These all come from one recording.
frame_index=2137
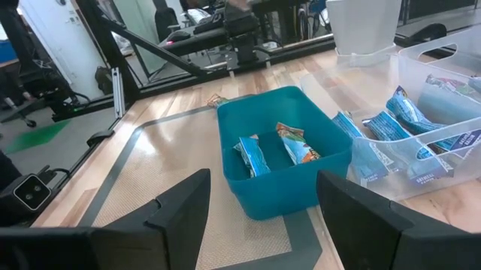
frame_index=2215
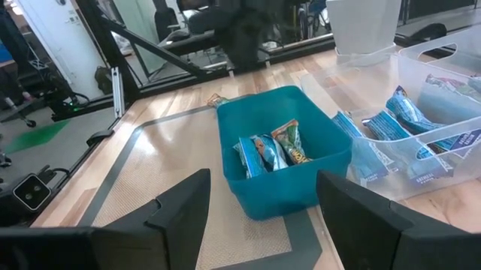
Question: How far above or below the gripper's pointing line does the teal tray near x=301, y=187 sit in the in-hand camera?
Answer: down 0.07 m

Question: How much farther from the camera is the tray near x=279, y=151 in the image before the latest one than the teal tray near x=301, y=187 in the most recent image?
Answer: 0.12 m

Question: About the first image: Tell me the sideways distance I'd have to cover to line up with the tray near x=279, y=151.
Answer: right 0.05 m

